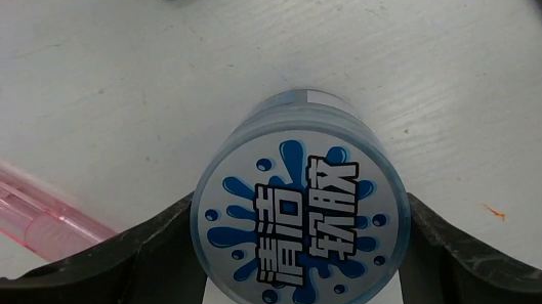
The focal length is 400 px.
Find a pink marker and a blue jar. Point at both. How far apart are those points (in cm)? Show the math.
Pink marker: at (41, 223), depth: about 17.6 cm
Blue jar: at (301, 203), depth: about 11.2 cm
Difference across the image: about 11.9 cm
Depth difference = 17.6 - 11.2 = 6.4 cm
Distance = sqrt(difference across the image^2 + depth difference^2) = sqrt(11.9^2 + 6.4^2) = 13.5 cm
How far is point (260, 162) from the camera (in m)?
0.108
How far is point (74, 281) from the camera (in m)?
0.066
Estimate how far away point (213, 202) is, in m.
0.112
